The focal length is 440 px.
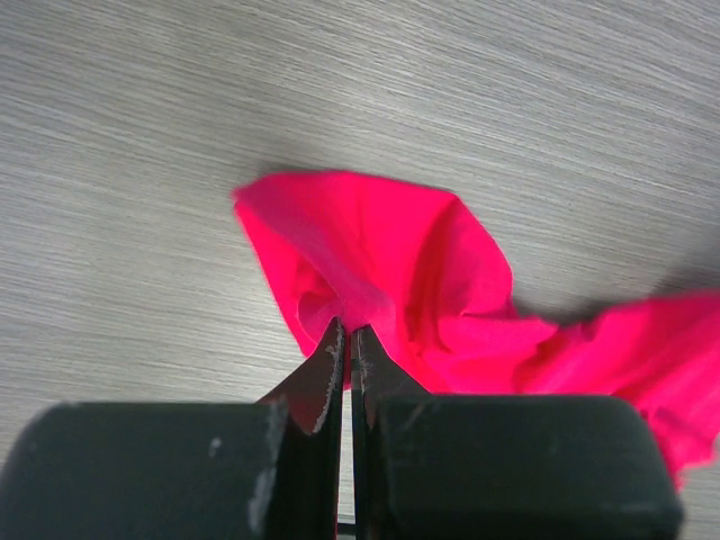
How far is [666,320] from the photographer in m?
0.34

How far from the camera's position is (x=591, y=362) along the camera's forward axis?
1.106 feet

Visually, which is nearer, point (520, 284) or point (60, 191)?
point (60, 191)

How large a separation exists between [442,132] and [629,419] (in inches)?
11.00

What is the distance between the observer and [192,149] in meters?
0.27

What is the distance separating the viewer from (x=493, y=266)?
313 mm

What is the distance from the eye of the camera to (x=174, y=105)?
0.26m

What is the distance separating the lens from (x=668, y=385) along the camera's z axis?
344 millimetres

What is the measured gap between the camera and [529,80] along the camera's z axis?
28.9cm

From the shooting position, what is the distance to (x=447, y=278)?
0.31 metres

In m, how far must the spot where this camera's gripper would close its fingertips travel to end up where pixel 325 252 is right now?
0.12

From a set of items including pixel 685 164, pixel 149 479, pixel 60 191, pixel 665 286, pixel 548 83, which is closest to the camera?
pixel 149 479

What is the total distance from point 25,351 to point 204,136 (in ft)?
0.62

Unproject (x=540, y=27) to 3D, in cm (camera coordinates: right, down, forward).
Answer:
(11.5, -15.7, 28.0)

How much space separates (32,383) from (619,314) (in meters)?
0.43

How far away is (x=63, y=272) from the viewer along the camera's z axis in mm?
283

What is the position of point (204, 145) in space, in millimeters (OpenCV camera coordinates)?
(-97, -78, 272)

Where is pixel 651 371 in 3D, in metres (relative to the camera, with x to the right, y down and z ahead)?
(0.230, 0.079, 0.345)

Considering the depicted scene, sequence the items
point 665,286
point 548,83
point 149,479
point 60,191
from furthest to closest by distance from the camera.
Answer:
point 665,286 → point 548,83 → point 60,191 → point 149,479

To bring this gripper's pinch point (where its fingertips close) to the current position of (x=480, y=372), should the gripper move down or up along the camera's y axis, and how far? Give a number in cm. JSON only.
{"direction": "down", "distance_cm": 5.7}

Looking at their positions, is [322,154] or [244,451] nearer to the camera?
[244,451]

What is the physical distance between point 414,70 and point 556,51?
0.315 feet

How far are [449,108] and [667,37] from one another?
0.516 ft

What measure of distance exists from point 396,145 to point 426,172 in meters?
0.03

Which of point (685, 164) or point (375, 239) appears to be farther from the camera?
point (685, 164)

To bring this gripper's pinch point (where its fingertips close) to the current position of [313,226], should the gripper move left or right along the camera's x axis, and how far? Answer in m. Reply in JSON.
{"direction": "left", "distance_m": 0.027}

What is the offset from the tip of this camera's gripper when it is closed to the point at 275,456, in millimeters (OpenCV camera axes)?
(-3, -5, -117)
